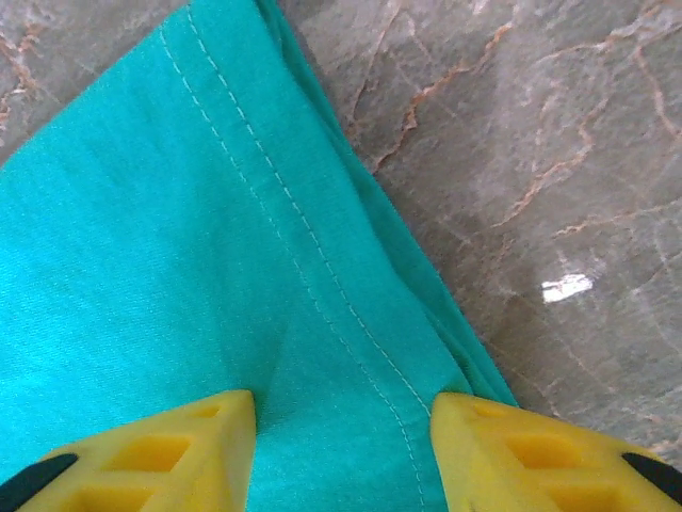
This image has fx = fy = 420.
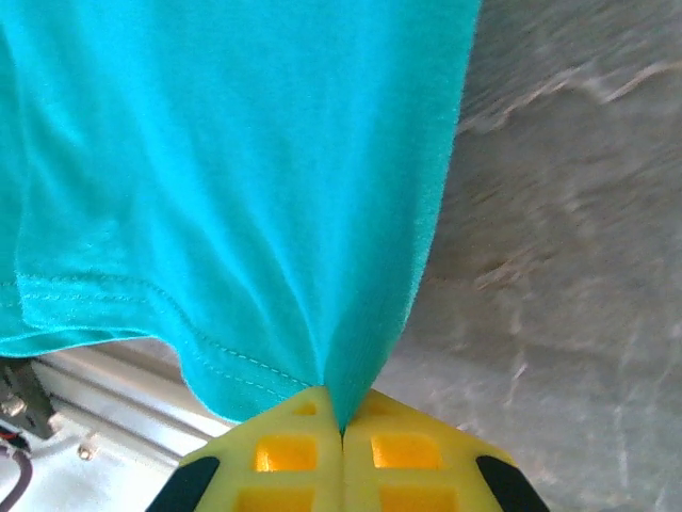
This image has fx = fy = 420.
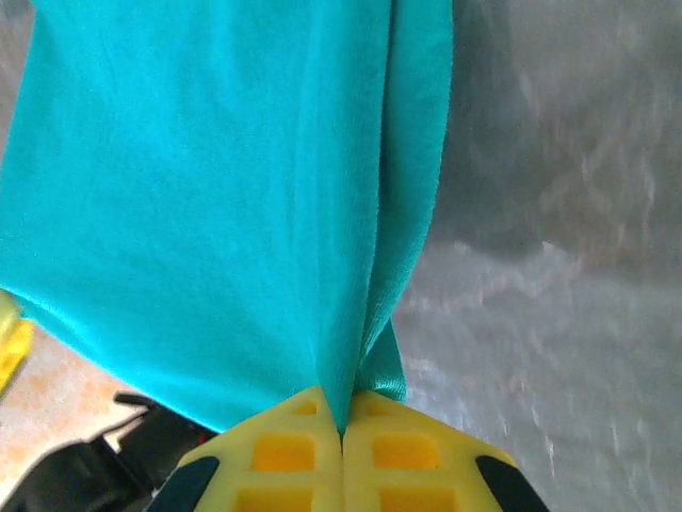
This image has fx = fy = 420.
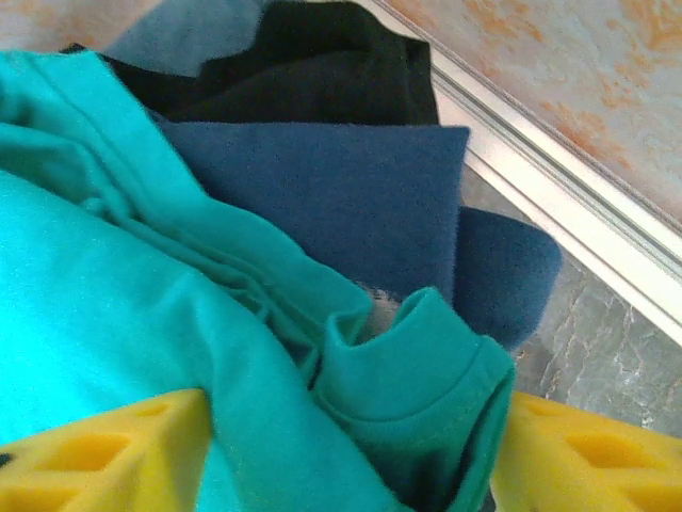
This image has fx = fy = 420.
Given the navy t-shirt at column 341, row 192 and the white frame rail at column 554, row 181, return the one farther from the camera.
the white frame rail
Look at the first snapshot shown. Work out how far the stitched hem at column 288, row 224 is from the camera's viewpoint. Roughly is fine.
about 8 centimetres
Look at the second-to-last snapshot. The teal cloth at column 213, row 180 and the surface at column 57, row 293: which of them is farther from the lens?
the surface at column 57, row 293
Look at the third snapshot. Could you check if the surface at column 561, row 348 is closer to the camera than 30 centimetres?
yes
